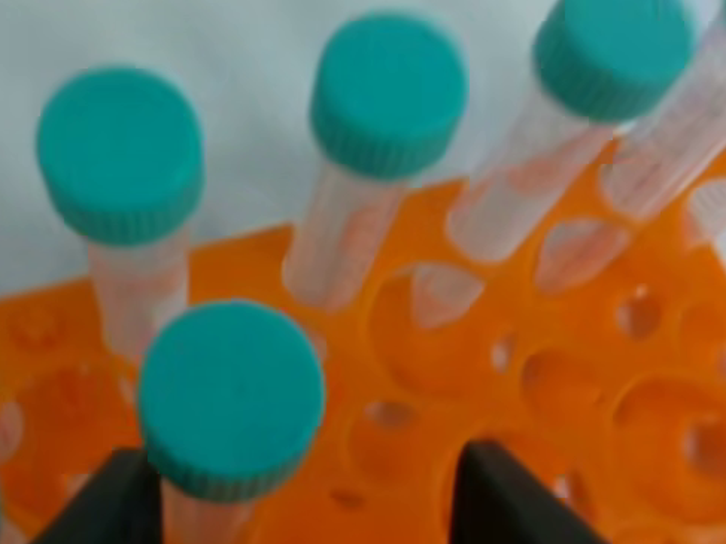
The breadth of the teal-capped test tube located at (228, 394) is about 18mm.
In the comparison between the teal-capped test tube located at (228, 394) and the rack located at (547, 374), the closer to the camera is the teal-capped test tube.
